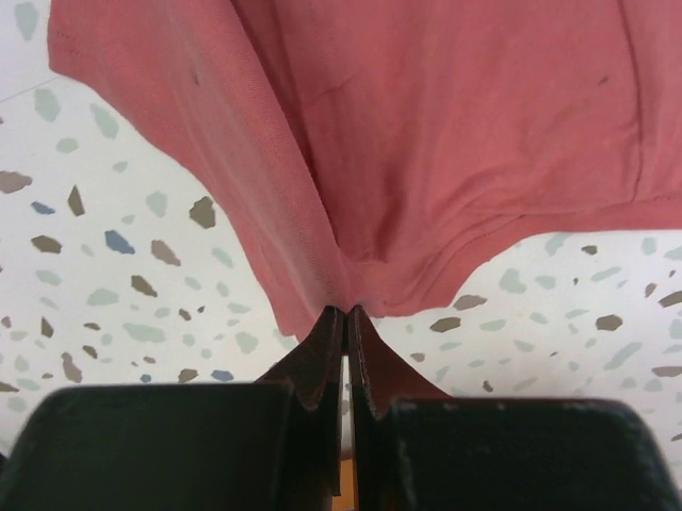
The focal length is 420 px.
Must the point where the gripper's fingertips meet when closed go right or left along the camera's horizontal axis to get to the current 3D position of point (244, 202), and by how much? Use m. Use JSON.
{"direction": "left", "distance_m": 0.049}

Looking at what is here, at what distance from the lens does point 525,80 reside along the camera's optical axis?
193 mm

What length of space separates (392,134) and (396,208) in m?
0.038

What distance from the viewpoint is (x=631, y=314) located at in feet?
0.923

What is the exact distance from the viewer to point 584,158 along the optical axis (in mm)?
211

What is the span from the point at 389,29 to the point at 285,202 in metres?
0.089

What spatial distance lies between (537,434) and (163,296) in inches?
10.57

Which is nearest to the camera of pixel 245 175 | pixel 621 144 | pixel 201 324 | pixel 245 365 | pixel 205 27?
pixel 205 27

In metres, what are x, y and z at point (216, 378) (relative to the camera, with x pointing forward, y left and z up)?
(0.308, 0.098, -0.086)

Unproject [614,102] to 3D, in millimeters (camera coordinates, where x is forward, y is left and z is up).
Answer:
(201, -129, 78)

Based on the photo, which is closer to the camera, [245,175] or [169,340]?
[245,175]

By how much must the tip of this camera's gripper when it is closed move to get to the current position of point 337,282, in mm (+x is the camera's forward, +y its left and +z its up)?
(11, 3, 10)

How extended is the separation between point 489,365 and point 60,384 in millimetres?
318

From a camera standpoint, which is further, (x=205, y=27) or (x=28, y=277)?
(x=28, y=277)

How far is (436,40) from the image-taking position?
18.3 cm

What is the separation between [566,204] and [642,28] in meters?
0.084

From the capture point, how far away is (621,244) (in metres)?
0.250

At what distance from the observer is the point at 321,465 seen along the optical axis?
0.058 meters

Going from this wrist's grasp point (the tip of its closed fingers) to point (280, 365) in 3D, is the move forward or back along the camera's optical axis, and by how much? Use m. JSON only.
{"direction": "back", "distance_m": 0.060}

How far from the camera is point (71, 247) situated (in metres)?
0.244

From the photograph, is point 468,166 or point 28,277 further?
point 28,277

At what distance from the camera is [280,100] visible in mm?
194

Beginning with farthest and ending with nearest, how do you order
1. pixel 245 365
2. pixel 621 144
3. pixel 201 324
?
pixel 245 365 > pixel 201 324 > pixel 621 144

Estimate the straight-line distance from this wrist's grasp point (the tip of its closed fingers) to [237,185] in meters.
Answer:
0.087

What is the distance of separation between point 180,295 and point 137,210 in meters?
0.061

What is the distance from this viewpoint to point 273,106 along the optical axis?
0.161 m

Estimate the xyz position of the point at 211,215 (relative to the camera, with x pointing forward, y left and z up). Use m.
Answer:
(0.235, 0.077, 0.026)
